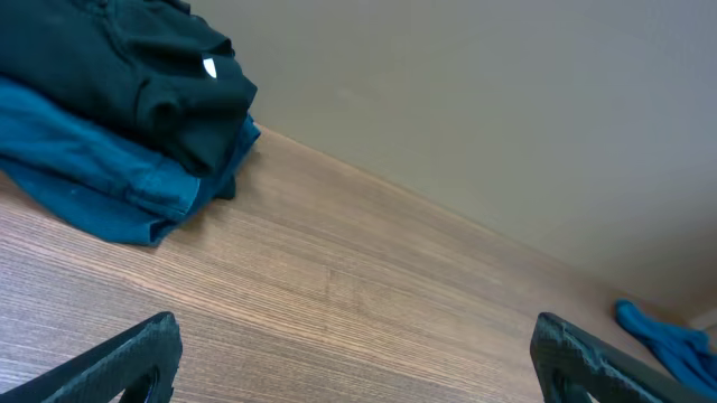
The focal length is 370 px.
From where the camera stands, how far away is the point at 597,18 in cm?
51.0

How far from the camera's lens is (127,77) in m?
0.288

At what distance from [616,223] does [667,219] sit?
0.096 m

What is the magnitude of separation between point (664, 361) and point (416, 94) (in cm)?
61.8

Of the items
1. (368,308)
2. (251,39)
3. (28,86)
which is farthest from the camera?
(251,39)

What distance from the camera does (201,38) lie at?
39.9 centimetres

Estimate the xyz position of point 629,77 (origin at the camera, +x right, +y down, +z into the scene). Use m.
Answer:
(0.416, -0.192, 0.555)

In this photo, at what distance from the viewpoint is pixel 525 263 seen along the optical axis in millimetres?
665

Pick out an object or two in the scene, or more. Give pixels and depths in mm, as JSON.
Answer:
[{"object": "clothes", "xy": [671, 335], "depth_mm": 676}]

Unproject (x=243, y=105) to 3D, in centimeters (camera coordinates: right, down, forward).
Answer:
(-12.0, -10.0, 37.5)

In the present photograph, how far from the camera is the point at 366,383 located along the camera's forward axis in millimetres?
296

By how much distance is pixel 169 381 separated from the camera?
9.1 centimetres

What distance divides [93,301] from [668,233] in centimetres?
94.2

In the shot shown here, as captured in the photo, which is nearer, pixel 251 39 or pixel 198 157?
pixel 198 157

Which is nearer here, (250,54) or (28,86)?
(28,86)

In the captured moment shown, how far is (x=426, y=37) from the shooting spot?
0.524 meters

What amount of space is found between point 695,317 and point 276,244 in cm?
105.8

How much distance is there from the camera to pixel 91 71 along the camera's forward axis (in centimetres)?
27.4
